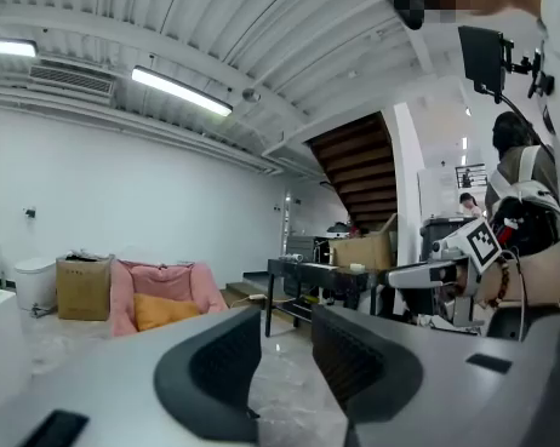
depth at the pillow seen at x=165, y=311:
794 millimetres.
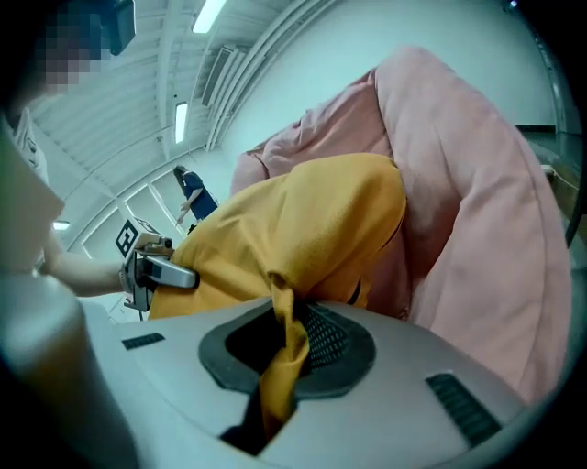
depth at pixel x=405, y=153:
161 millimetres.
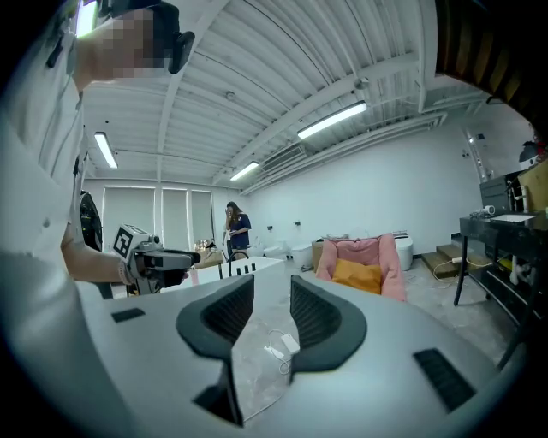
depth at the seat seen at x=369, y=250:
946 millimetres.
